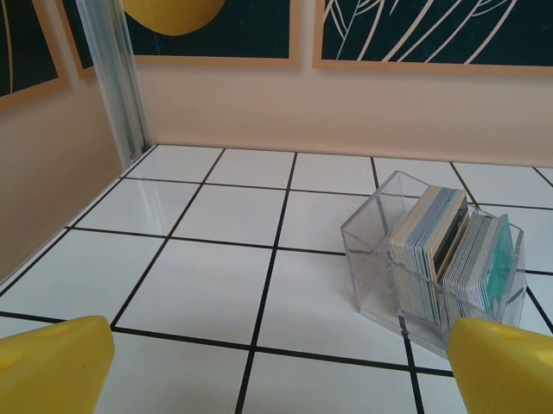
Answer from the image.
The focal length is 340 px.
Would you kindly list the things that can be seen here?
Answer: In view are a clear plastic holder, stacks of cards, white tiles with dark grout, framed dark green pictures on the wall and two yellow gripper fingers.
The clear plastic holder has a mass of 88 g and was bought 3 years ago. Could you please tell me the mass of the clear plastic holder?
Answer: The clear plastic holder has a mass of 88 g.
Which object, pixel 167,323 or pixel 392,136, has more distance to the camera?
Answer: pixel 392,136
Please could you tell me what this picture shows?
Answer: It shows a gripper's view of a white tiled surface with a transparent container of cards on the right and framed artwork on the wall behind.
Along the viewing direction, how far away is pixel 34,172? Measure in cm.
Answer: 35.0
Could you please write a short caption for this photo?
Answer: A clear plastic holder full of cards sits on a white tiled surface between two yellow gripper fingers.
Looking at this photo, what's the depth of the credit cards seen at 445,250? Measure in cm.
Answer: 20.6
